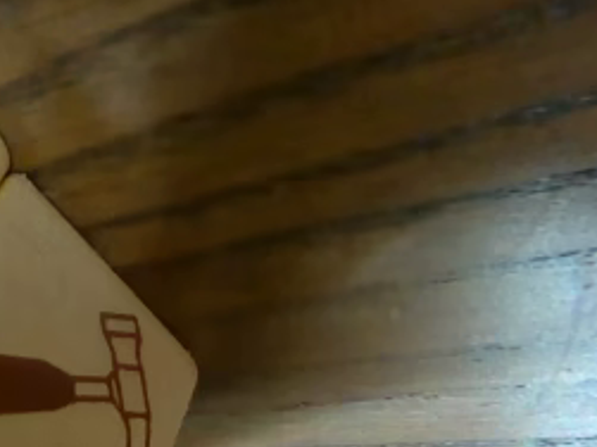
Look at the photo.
**Question:** Along the viewing direction, how far away is the surface at (503, 253) in inches?
**Answer:** 2.9 inches

**Question:** How far does the surface at (248, 8) lie from the point of view of this shot in inches?
**Answer:** 2.5 inches

**Question:** Checking: how far is the surface at (296, 172) from my camera right now in inches?
**Answer:** 2.8 inches

**Question:** Determine the distance from the surface at (419, 293) to the surface at (367, 120). Use inches.
**Answer:** 0.7 inches

